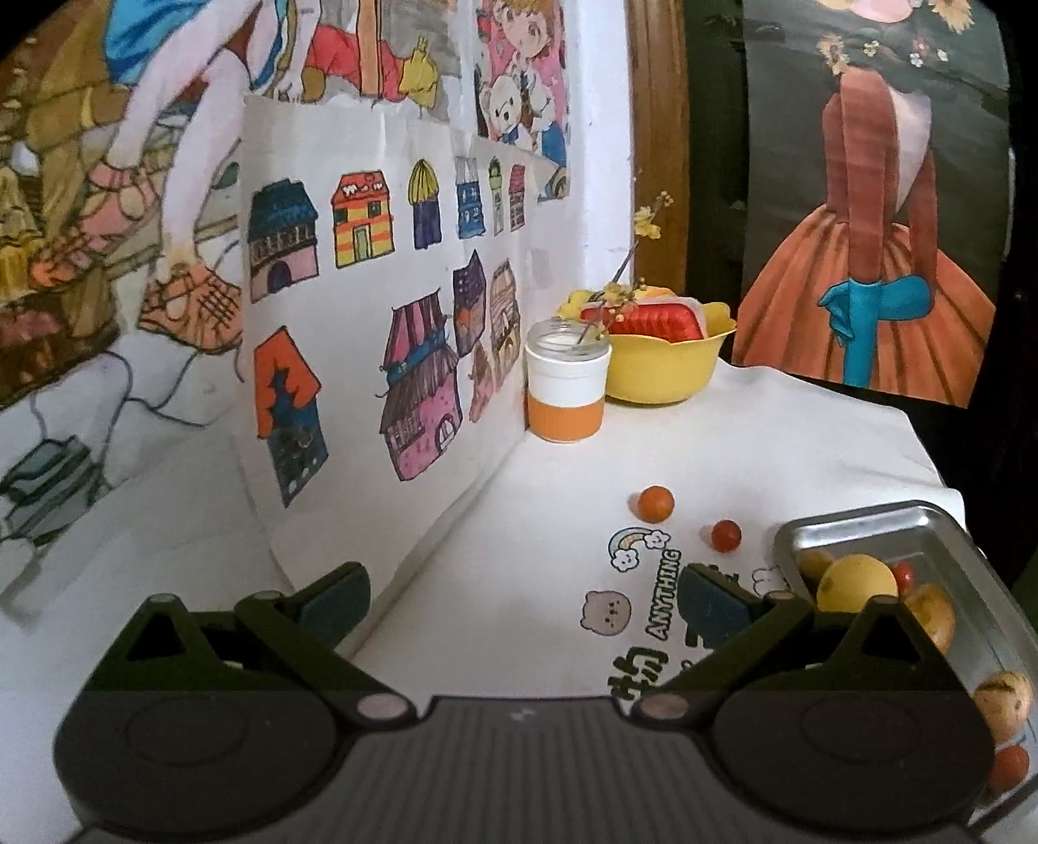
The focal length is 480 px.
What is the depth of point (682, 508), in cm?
39.7
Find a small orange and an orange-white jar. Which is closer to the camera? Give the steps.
Small orange: pixel (654, 502), depth ~ 37.4 cm
Orange-white jar: pixel (567, 371), depth ~ 44.0 cm
Depths: 37.4 < 44.0
Closer: small orange
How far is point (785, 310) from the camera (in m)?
0.788
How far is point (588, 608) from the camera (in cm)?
30.8
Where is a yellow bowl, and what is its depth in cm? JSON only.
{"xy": [650, 371], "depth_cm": 49.7}
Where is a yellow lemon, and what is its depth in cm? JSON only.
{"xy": [852, 578], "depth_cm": 24.5}
